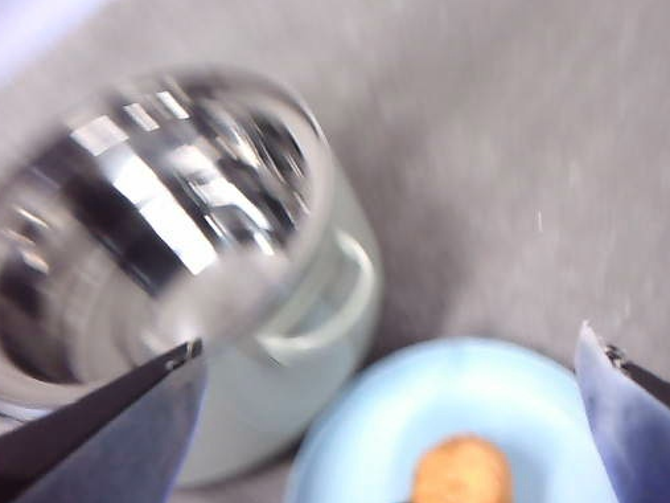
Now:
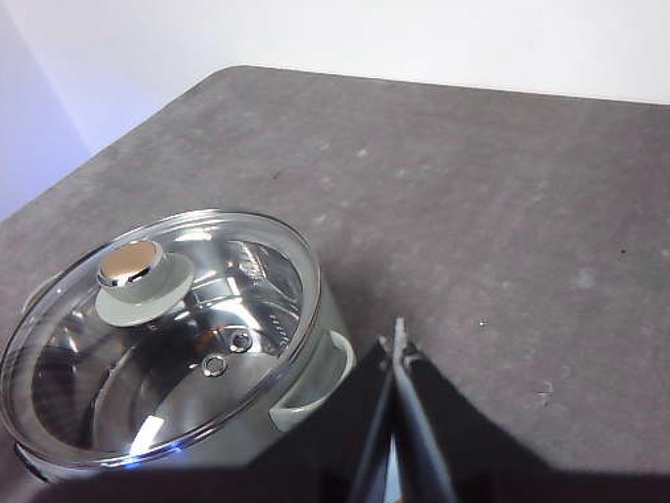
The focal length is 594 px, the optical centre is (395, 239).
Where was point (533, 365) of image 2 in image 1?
[605, 278]
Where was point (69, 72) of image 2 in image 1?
out of view
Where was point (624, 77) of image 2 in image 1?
out of view
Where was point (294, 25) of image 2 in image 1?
out of view
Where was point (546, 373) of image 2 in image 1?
[622, 289]
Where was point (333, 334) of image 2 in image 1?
[347, 243]
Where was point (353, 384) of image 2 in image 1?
on the gripper
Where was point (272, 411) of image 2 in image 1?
[266, 345]
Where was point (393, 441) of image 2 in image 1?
on the gripper
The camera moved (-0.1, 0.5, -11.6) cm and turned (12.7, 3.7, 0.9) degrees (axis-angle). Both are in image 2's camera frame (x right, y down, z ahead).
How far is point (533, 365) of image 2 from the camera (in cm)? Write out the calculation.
Match in image 1: (605, 278)
Lens distortion: small
Without the rotation = (605, 278) rotated by (-12.7, -3.7, -0.9) degrees = (572, 409)
Parallax in y = 409 − 365 = 44 px
Pixels from centre = 409 − 239 = 170 px
Depth = (focal length × move down − pixels from centre × move ahead) ÷ parallax = (594 × 0.5 − 170 × (-11.6)) ÷ 44 = (297 − (-1972)) ÷ 44 = 2269 ÷ 44 = 51.6 cm
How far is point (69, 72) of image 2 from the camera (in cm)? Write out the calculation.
Match in image 1: out of view, so can't triangulate
Depth ≈ 137.8 cm
